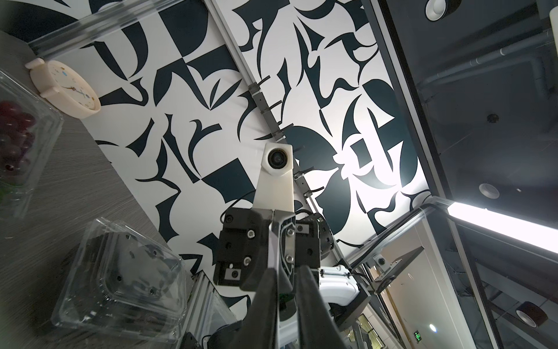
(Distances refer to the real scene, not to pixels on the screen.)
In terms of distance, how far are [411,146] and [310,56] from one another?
0.52 metres

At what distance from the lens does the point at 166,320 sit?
34.3 cm

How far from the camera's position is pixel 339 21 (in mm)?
687

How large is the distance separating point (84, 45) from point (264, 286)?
2.655 ft

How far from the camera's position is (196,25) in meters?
0.60

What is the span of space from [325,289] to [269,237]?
0.28 m

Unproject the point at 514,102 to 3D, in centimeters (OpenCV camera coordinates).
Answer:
(219.7, -58.6, 185.1)

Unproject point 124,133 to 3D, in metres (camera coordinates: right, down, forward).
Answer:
(-0.481, -0.097, 0.586)

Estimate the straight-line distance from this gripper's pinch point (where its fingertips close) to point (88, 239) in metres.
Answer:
0.36

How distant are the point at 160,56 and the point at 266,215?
25.47 inches

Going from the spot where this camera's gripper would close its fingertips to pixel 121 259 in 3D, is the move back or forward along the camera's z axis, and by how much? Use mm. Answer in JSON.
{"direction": "forward", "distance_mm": 206}

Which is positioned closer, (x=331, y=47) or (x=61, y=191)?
(x=61, y=191)

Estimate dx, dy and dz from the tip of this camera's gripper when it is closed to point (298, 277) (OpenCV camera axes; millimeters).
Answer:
(6, -3, -5)

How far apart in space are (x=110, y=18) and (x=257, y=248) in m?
0.74

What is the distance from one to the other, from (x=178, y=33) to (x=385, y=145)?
2.627 ft

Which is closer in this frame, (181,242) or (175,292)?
(175,292)

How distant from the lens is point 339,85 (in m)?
0.71

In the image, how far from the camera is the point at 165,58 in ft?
1.94

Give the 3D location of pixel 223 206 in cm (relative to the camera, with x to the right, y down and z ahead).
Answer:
(-20.8, 12.3, 66.5)

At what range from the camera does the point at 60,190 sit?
362mm

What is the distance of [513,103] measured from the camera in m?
1.86

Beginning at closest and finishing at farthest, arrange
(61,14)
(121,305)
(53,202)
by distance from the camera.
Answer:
1. (121,305)
2. (53,202)
3. (61,14)

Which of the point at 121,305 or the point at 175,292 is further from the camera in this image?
the point at 175,292

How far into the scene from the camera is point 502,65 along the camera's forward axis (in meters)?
1.45

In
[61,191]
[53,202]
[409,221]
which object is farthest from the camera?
[409,221]

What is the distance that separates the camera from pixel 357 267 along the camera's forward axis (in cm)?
76.4

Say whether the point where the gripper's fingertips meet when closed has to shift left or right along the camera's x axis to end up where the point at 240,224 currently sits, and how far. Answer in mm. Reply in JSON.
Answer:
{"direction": "left", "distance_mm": 42}
